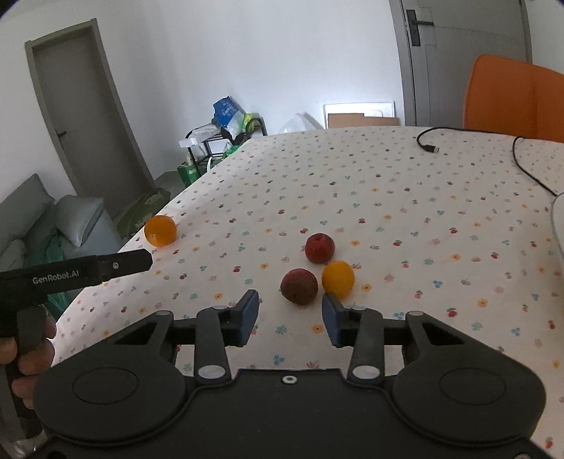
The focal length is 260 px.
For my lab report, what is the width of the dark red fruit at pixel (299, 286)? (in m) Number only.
0.026

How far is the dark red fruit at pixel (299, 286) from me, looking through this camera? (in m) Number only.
0.180

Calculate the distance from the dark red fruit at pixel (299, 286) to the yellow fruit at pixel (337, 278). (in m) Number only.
0.027

